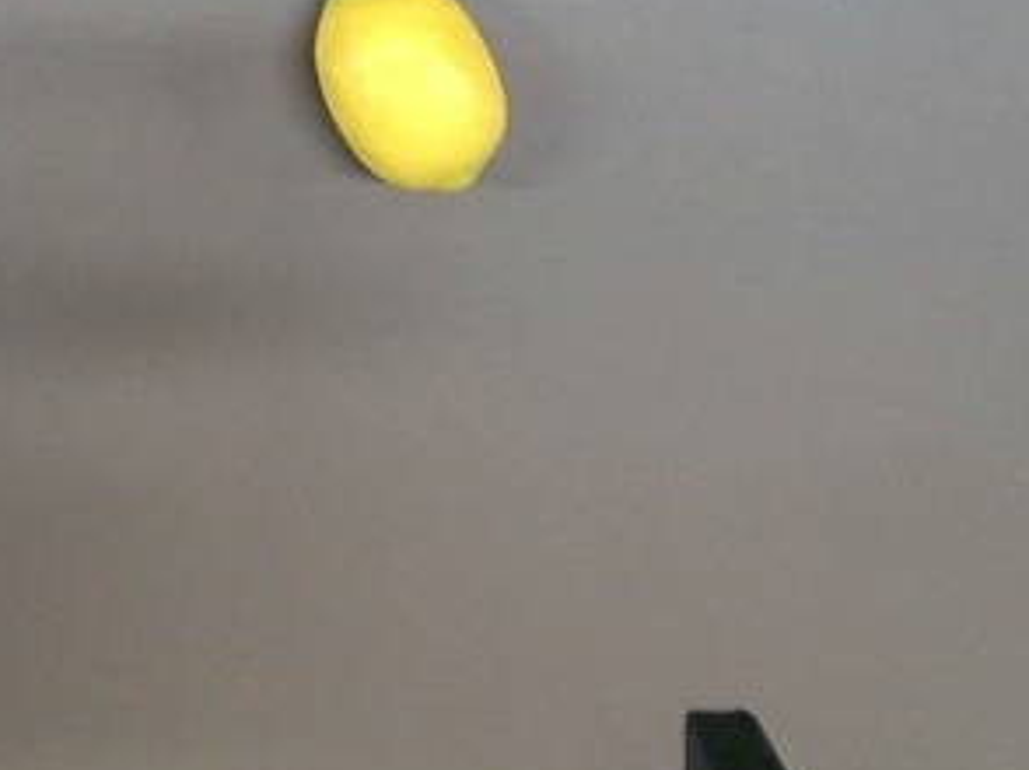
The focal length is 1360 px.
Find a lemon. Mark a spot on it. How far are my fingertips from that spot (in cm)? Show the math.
Where the fingertips would meet: at (290, 733), depth ~ 16.4 cm
Lemon: at (407, 68), depth ~ 48.6 cm
Ahead = object depth - fingertip depth = 48.6 - 16.4 = 32.2 cm
Right of the fingertips ~ 2.1 cm
Down from the fingertips ~ -12.1 cm
Straight-line distance = sqrt(ahead**2 + right**2 + down**2) = sqrt(32.2**2 + 2.1**2 + (-12.1)**2) = 34.5 cm
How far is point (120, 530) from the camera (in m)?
0.60
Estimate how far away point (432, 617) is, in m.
0.60
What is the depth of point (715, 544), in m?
0.60
